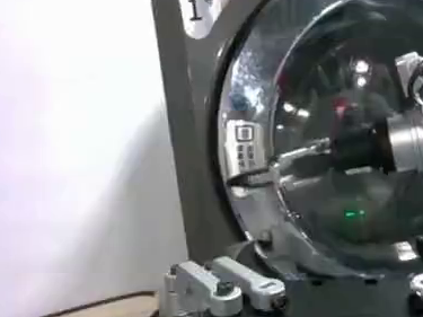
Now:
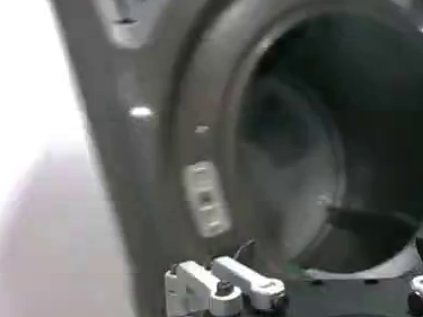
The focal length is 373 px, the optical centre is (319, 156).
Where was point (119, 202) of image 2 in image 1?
[176, 150]
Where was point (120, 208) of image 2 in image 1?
[177, 154]
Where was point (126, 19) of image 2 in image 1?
[196, 17]
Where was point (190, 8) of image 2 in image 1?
[242, 10]
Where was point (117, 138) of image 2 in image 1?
[181, 103]
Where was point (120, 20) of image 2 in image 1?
[191, 18]
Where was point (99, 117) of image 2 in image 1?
[171, 87]
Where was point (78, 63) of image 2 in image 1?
[162, 47]
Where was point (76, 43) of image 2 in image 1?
[162, 33]
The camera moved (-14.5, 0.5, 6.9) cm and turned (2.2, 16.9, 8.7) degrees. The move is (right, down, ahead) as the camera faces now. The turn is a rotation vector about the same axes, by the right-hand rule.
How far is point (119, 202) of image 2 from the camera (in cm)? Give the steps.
Match in image 1: (176, 150)
Lens distortion: small
Corrected for the turn = (176, 150) rotated by (-2.2, -16.9, -8.7) degrees = (31, 200)
Parallax in x = 31 − 119 = -88 px
Pixels from centre = 31 − 319 = -288 px
Depth = (focal length × move right − pixels from centre × move ahead) ÷ parallax = (373 × (-14.5) − (-288) × 6.9) ÷ (-88) = (-5408.5 − (-1987.2)) ÷ (-88) = -3421.3 ÷ (-88) = 38.9 cm
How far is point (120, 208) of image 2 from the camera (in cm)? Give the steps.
Match in image 1: (177, 154)
Lens distortion: small
Corrected for the turn = (177, 154) rotated by (-2.2, -16.9, -8.7) degrees = (33, 204)
Parallax in x = 33 − 120 = -87 px
Pixels from centre = 33 − 319 = -286 px
Depth = (focal length × move right − pixels from centre × move ahead) ÷ parallax = (373 × (-14.5) − (-286) × 6.9) ÷ (-87) = (-5408.5 − (-1973.4)) ÷ (-87) = -3435.1 ÷ (-87) = 39.5 cm
